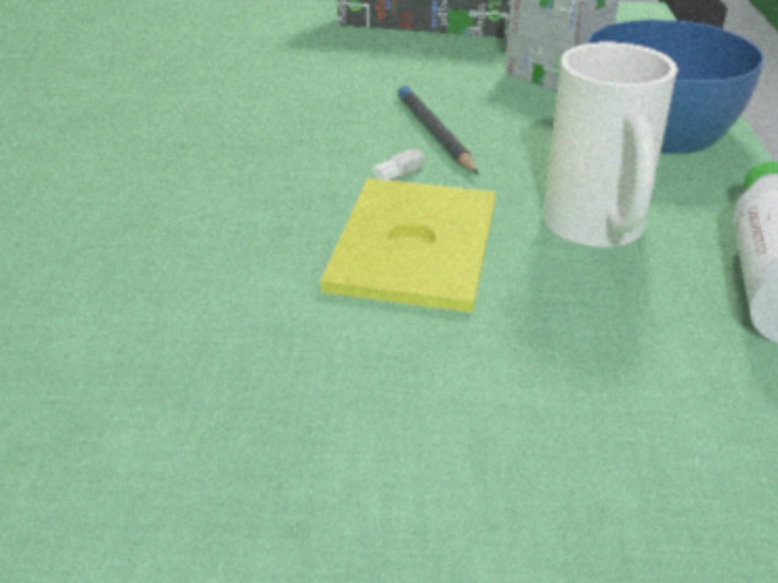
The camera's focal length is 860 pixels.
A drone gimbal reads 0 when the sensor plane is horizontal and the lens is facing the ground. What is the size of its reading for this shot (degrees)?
53°
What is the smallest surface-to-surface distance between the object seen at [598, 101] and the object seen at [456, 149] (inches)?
2 inches
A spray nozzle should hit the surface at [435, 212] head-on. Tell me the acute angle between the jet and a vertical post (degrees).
0°
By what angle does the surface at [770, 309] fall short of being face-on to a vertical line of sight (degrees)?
90°
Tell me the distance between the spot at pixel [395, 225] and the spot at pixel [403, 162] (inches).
3 inches
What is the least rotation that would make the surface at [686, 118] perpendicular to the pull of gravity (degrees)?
78°
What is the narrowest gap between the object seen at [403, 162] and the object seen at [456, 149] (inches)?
1 inch
